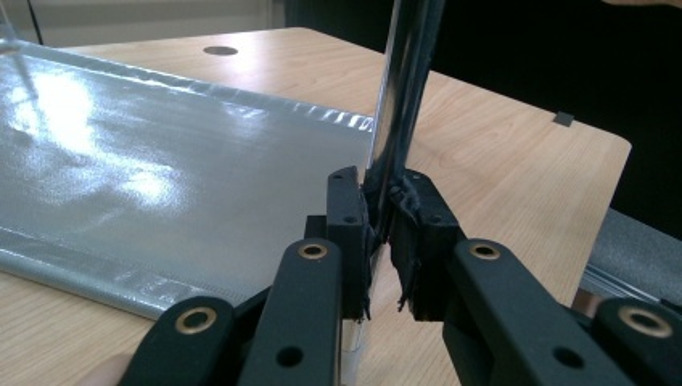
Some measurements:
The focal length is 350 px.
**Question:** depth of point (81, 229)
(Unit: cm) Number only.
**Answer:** 20.2

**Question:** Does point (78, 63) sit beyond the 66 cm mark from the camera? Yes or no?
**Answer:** no

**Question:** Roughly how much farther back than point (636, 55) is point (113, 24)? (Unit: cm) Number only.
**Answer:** 54.2

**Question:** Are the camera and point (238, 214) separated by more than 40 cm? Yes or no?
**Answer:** no

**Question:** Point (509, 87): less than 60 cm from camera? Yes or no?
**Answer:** no

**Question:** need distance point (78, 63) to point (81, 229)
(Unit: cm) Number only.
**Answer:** 30.7

